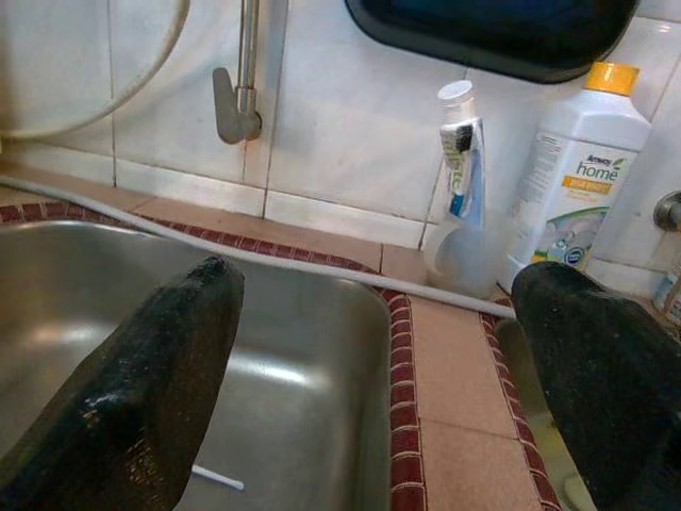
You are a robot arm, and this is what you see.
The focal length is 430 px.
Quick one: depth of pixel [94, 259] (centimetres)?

I'd estimate 46.3 centimetres.

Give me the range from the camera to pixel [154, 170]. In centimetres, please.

It's 52.1 centimetres away.

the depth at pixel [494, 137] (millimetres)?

About 463 millimetres from the camera.

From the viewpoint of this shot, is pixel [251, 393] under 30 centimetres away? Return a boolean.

false

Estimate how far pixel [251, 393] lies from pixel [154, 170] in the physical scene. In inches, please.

That's roughly 11.5 inches.

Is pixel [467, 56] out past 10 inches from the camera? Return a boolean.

true

